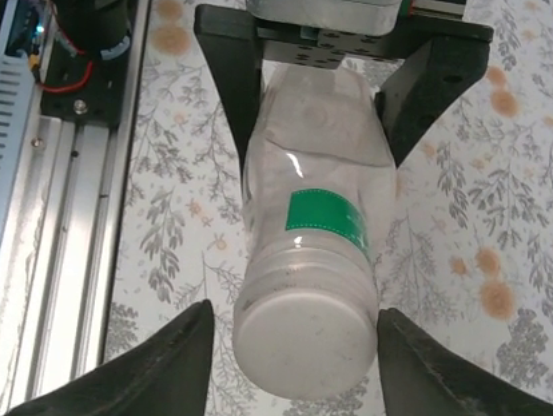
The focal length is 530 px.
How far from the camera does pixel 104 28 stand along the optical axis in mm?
495

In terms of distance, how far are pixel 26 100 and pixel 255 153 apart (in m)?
0.38

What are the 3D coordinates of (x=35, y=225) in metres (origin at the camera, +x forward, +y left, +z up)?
(0.457, 0.206, -0.016)

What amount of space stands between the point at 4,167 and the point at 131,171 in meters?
0.11

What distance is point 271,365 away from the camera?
142 mm

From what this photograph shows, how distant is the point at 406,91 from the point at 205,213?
309 mm

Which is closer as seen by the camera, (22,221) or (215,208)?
(22,221)

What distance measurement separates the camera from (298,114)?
214 mm

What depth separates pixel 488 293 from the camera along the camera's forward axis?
20.98 inches

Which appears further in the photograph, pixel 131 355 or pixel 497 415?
pixel 131 355

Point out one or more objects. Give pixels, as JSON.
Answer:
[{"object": "green band", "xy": [326, 216]}]

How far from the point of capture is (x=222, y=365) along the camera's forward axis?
17.36 inches

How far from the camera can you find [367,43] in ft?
0.71

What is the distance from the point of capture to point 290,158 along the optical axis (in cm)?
19.3

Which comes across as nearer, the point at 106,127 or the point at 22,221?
the point at 22,221

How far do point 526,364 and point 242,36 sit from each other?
1.534 ft

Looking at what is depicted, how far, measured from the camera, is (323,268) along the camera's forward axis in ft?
0.46

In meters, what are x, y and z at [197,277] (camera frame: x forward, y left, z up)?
(0.469, 0.071, -0.062)
